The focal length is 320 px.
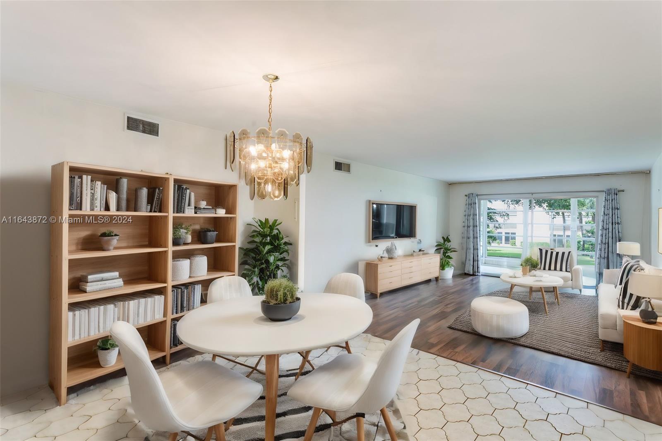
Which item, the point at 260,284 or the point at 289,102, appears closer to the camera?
the point at 289,102

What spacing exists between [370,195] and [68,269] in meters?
4.47

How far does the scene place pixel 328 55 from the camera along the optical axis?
1.97 meters

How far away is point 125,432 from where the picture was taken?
2.10 metres

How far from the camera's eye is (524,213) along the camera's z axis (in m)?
7.64

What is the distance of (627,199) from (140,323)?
8.29 meters

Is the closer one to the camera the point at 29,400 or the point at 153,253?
the point at 29,400

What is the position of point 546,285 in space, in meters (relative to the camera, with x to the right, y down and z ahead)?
(3.10, 0.93, 4.64)

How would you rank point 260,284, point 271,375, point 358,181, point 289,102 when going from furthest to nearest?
point 358,181 → point 260,284 → point 289,102 → point 271,375

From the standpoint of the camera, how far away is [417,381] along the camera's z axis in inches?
109

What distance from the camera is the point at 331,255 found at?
5.12 meters

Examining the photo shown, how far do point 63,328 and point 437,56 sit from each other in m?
3.21

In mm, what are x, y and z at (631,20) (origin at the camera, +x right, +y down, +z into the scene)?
(1460, -973, 1572)

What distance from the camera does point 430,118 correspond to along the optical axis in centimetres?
318

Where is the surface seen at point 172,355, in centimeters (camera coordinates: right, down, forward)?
(-157, 134, 320)

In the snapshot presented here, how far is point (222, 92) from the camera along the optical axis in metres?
2.59

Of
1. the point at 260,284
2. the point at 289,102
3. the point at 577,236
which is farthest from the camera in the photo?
the point at 577,236

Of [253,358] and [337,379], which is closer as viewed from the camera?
[337,379]

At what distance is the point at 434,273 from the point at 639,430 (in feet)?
16.7

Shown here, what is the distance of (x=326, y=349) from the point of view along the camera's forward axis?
11.0 ft

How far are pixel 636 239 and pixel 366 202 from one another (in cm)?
525

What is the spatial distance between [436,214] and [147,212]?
677 cm

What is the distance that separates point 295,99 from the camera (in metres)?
2.73
